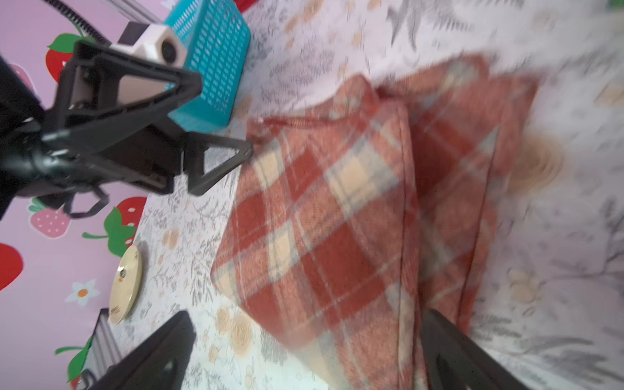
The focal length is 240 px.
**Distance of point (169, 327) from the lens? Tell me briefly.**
Point (169, 327) is at a depth of 82 mm.

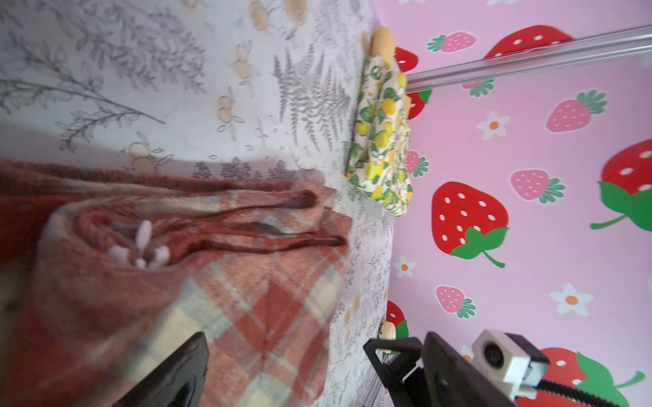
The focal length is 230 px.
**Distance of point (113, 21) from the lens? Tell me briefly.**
Point (113, 21) is at a depth of 104 mm.

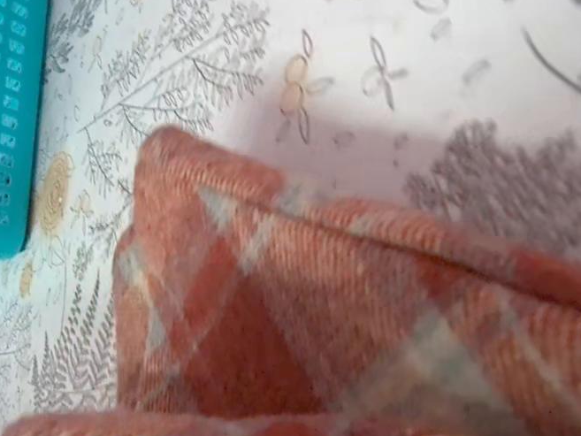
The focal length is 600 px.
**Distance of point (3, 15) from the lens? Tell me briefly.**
Point (3, 15) is at a depth of 351 mm.

